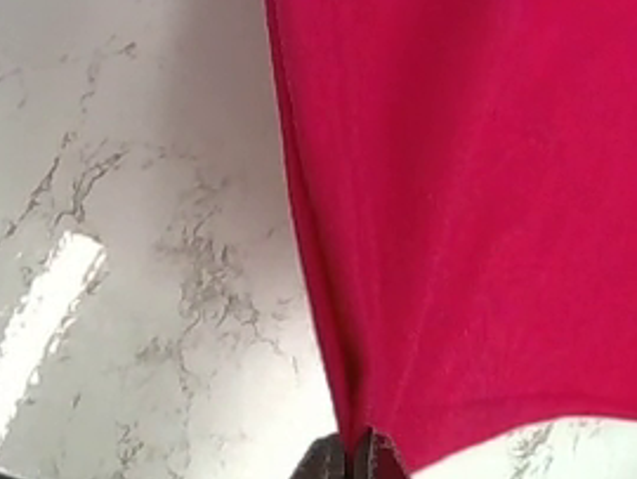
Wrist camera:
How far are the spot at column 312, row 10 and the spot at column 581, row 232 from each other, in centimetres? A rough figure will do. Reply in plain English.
The 3D distance between the spot at column 312, row 10 and the spot at column 581, row 232 comes to 14 cm.

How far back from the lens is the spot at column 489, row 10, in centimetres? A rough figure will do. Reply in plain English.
The spot at column 489, row 10 has a depth from the camera of 29 cm.

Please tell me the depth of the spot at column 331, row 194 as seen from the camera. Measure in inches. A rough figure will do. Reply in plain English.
Measured from the camera, the spot at column 331, row 194 is 11 in away.

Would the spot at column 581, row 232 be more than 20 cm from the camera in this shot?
Yes.

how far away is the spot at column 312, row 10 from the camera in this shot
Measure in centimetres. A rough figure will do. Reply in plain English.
The spot at column 312, row 10 has a depth from the camera of 26 cm.

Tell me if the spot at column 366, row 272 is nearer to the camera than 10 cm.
No.

